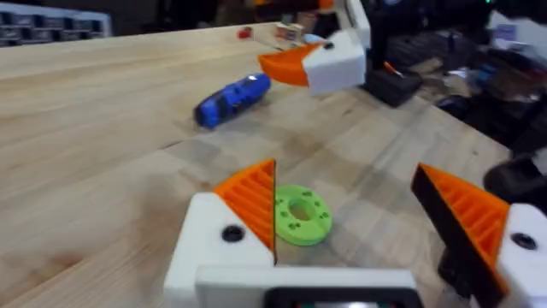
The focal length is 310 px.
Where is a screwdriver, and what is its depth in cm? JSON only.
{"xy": [232, 97], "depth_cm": 51.6}
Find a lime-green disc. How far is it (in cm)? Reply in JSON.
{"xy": [298, 213], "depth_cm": 41.2}
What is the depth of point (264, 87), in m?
0.579
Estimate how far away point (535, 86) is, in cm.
166.2
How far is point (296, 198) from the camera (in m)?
0.415
